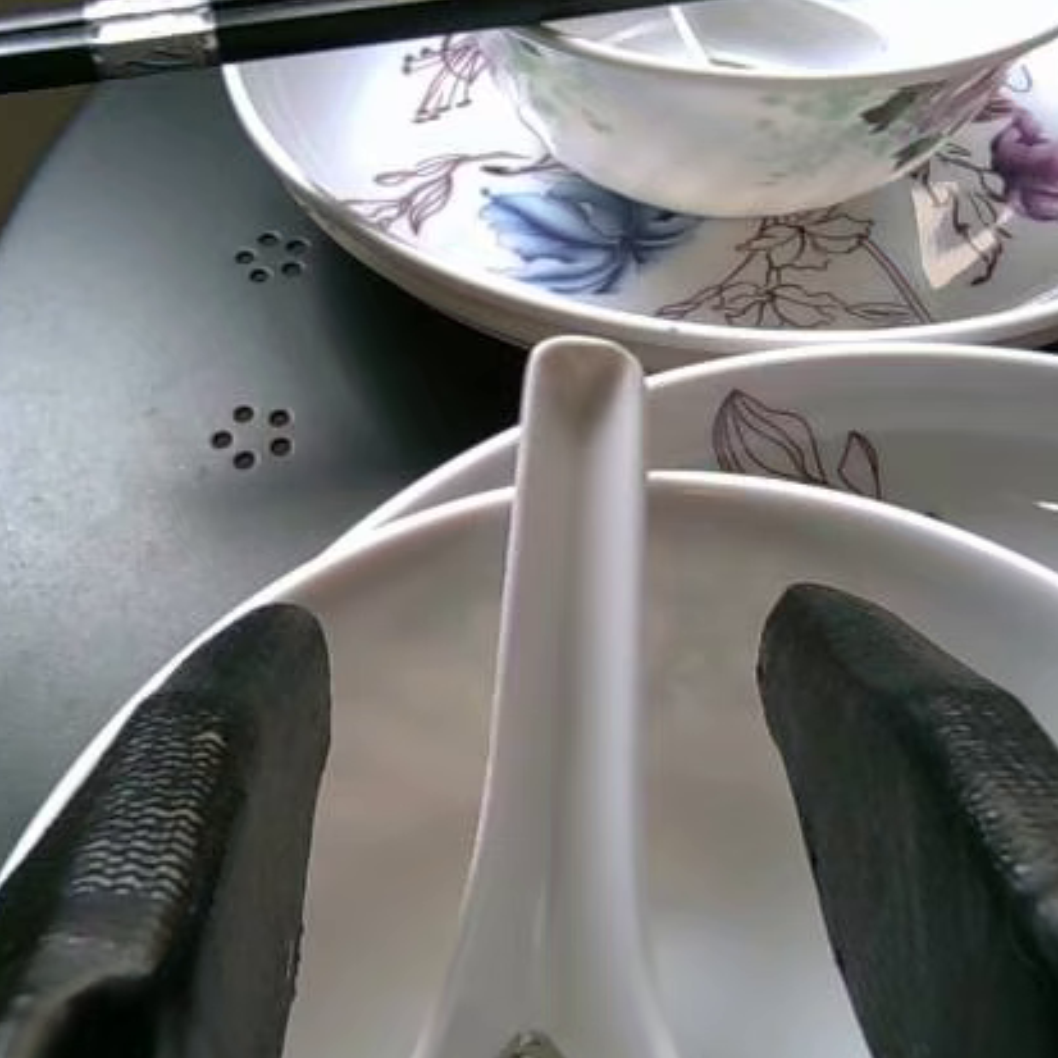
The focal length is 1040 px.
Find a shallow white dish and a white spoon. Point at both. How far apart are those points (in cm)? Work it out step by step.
Shallow white dish: at (393, 710), depth ≈ 13.2 cm
White spoon: at (552, 961), depth ≈ 11.3 cm
Difference in the image plane ≈ 3.1 cm
Depth difference = 13.2 - 11.3 = 1.9 cm
Distance = √(difference in the image plane² + depth difference²) = √(3.1² + 1.9²) = 3.6 cm
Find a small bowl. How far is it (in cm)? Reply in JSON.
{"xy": [844, 83], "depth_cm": 16.1}
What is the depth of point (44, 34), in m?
0.16
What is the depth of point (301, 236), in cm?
22.6
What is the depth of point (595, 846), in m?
0.11
